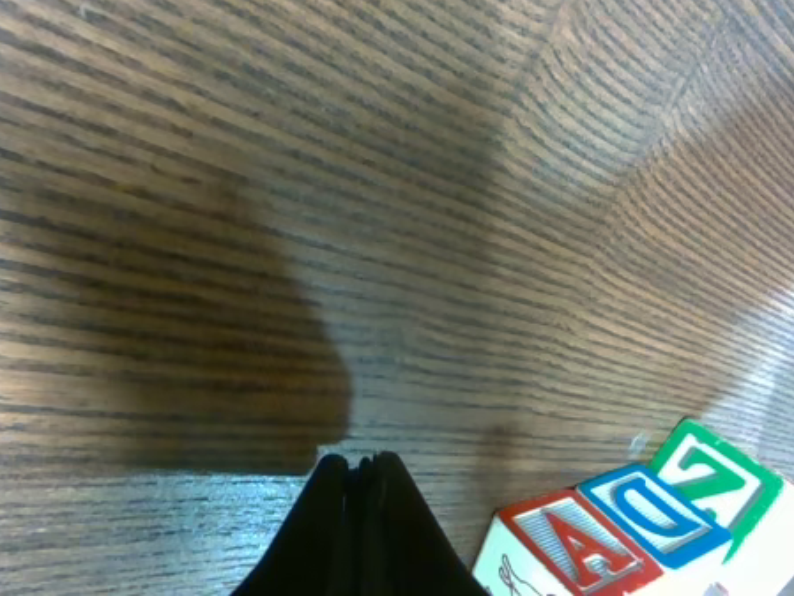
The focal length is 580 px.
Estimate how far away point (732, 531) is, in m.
0.152
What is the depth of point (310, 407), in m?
0.095
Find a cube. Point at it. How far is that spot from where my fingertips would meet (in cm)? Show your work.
Where the fingertips would meet: at (358, 482), depth ≈ 9.5 cm
Cube: at (557, 550), depth ≈ 13.1 cm
Ahead = object depth - fingertip depth = 13.1 - 9.5 = 3.6 cm
Right of the fingertips ≈ 4.5 cm
Down from the fingertips ≈ 2.8 cm
Distance = √(ahead² + right² + down²) = √(3.6² + 4.5² + 2.8²) = 6.4 cm
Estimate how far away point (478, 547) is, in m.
0.143
